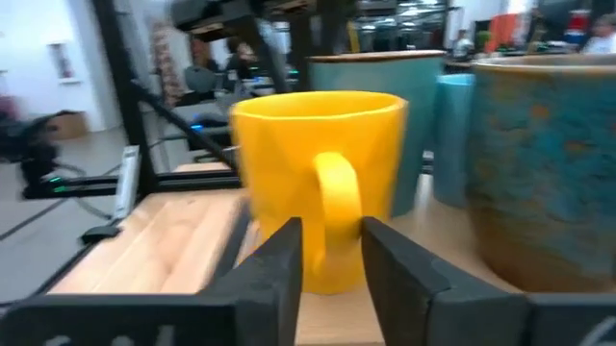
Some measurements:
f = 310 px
Q1. remaining TCP advance to the mug @ 320,137? (Unit: centimeters)
A1. 3.2 cm

Q2. How distant is the light wooden board @ 159,259 from the gripper fingertips? (Unit: centimeters)
A2. 42.3 cm

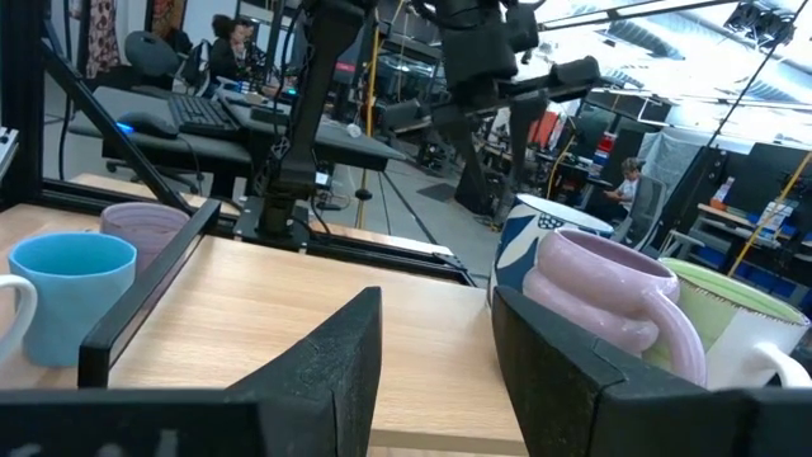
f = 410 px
Q3. remaining TCP advance to the white blue-rimmed mug @ 537,216? (Unit: centimeters)
A3. 19.9 cm

Q4. How distant is the lilac mug @ 593,279 from the gripper fingertips? (Unit: centimeters)
A4. 15.8 cm

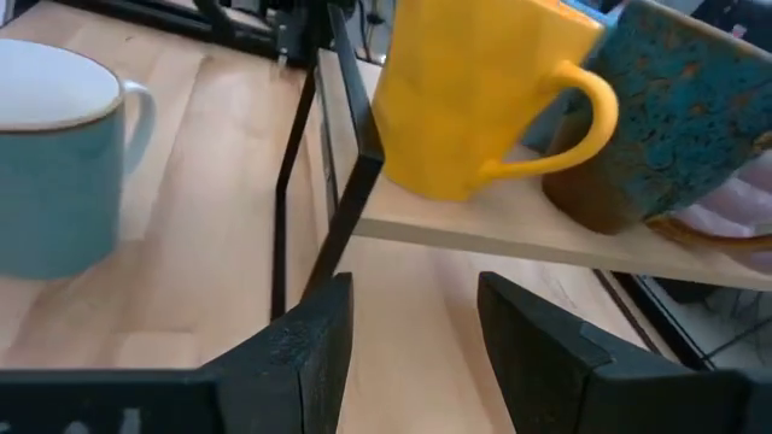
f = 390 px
Q5. remaining TCP advance to the light wooden board @ 508,223? (Unit: centimeters)
A5. 10.4 cm

Q6. How distant is the mug @ 65,158 from the gripper fingertips? (Unit: centimeters)
A6. 21.2 cm

